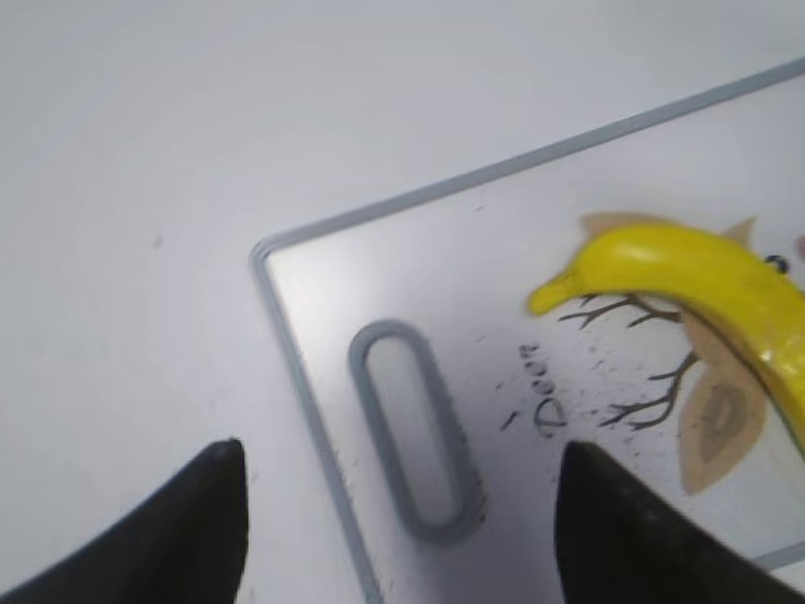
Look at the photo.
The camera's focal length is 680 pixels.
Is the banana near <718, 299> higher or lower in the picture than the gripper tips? In the picture, the banana near <718, 299> appears higher than the gripper tips.
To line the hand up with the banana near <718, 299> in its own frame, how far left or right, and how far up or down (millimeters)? It's 141 millimeters right and 28 millimeters down.
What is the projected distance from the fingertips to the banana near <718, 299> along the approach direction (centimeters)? Looks like 18 centimeters.
